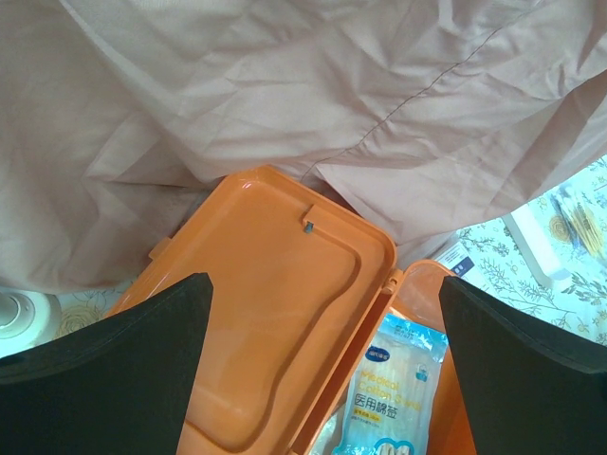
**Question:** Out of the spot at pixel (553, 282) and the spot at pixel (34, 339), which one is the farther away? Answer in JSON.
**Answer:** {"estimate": "spot at pixel (553, 282)"}

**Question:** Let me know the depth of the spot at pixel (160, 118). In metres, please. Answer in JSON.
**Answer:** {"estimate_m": 0.225}

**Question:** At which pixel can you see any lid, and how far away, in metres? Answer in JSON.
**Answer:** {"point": [281, 284], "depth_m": 0.325}

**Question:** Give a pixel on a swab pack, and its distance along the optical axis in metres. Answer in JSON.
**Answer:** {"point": [399, 379], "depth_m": 0.386}

